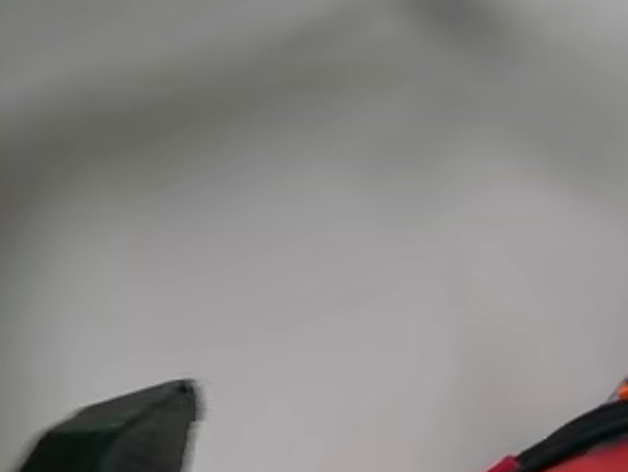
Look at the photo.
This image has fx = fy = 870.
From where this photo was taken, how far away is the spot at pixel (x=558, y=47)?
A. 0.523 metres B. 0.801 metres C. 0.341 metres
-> C.
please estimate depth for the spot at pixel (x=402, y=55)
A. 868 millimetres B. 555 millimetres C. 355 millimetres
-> C.
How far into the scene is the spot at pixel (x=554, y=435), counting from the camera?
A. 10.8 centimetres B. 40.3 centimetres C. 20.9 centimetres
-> C.
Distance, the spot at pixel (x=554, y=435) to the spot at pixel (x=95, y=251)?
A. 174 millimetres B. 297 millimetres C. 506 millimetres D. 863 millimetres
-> A.
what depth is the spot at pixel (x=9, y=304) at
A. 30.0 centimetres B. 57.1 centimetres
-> A.
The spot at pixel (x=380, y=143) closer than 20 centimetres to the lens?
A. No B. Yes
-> A.
